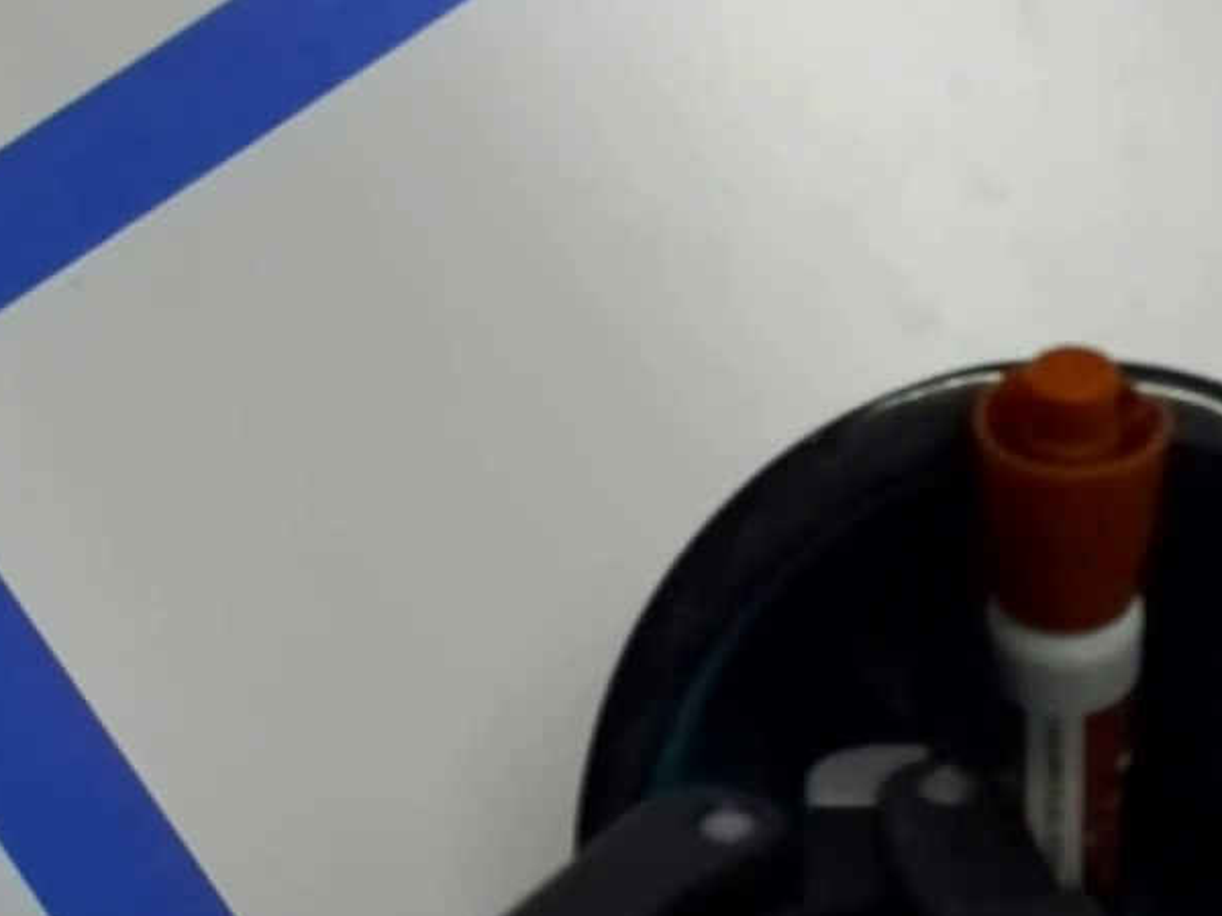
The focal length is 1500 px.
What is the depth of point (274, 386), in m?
0.25
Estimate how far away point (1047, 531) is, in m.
0.13
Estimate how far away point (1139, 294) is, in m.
0.25
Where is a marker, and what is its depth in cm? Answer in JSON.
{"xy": [1072, 427], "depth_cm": 12.8}
